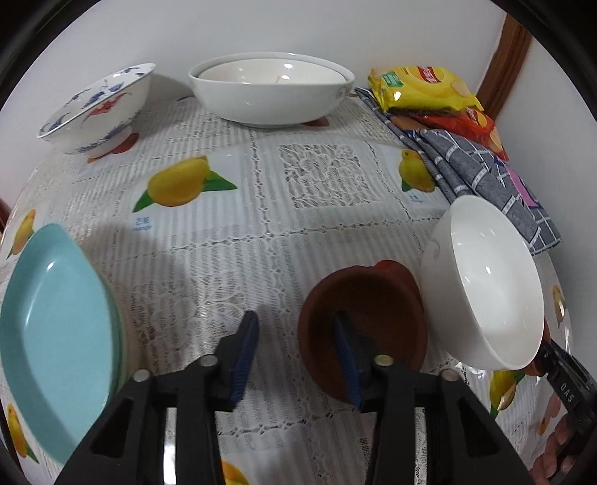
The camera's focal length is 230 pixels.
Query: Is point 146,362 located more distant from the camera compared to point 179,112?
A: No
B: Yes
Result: A: No
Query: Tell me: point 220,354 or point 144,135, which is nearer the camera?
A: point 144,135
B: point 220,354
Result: B: point 220,354
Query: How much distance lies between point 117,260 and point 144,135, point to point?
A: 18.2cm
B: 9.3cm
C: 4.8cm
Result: A: 18.2cm
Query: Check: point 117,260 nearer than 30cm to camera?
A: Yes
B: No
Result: A: Yes
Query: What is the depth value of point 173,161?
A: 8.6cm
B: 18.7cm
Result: B: 18.7cm
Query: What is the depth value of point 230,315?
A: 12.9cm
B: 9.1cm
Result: A: 12.9cm
